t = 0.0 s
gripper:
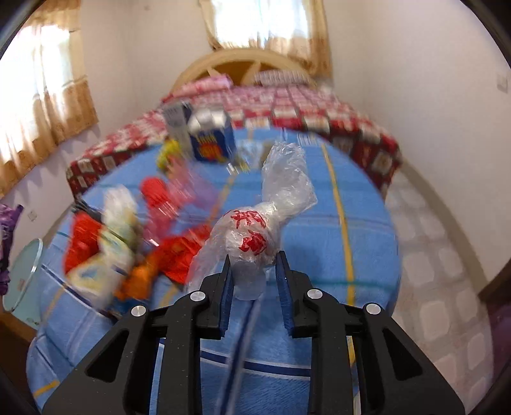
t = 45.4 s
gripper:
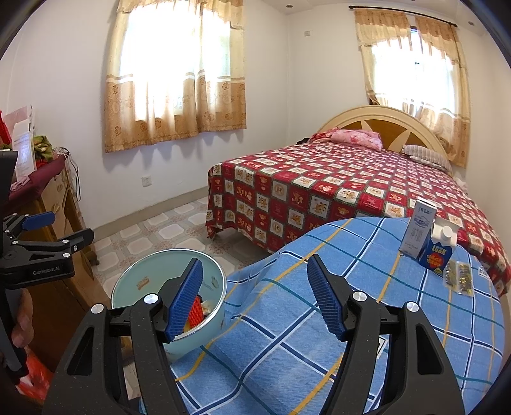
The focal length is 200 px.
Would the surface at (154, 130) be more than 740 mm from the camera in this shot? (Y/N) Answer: Y
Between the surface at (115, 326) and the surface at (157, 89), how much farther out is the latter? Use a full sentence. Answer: From the viewpoint, the surface at (157, 89) is farther than the surface at (115, 326) by approximately 1215 mm.
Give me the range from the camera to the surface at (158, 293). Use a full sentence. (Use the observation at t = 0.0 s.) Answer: The photo places the surface at (158, 293) at a depth of 161 mm.
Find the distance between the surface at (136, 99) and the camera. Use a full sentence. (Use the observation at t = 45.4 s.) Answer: Along the camera's viewing axis, the surface at (136, 99) is 1184 mm out.
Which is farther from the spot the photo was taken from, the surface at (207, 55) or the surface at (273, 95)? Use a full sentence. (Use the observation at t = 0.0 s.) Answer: Of the surface at (207, 55) and the surface at (273, 95), the one sitting further away is the surface at (207, 55).
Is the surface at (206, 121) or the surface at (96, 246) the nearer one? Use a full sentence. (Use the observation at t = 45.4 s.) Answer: Of the surface at (206, 121) and the surface at (96, 246), the lower depth value goes to the surface at (96, 246).
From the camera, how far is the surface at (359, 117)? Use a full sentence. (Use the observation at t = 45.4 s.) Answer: Relative to the camera, the surface at (359, 117) sits at a depth of 2057 mm.
